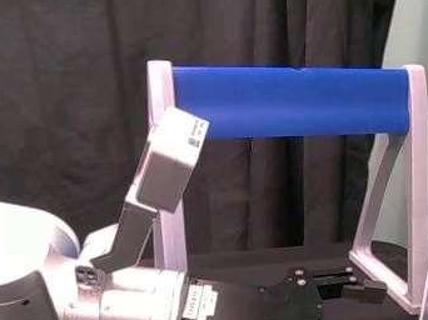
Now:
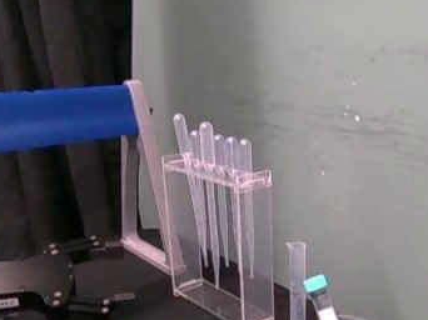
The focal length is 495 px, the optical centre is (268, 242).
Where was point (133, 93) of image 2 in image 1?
[412, 81]
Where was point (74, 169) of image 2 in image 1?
[308, 159]
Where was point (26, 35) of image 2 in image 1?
[285, 9]
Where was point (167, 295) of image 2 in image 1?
out of view
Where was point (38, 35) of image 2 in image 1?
[297, 9]
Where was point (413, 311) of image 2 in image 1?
out of view
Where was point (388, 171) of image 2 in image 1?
out of view
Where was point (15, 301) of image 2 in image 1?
out of view
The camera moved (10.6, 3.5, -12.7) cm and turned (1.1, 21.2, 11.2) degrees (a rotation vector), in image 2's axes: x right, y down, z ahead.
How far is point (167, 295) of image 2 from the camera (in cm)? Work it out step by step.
In image 1: out of view, so can't triangulate
Depth ~ 67.4 cm
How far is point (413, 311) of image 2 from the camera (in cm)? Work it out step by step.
In image 1: out of view, so can't triangulate
Depth ~ 85.8 cm
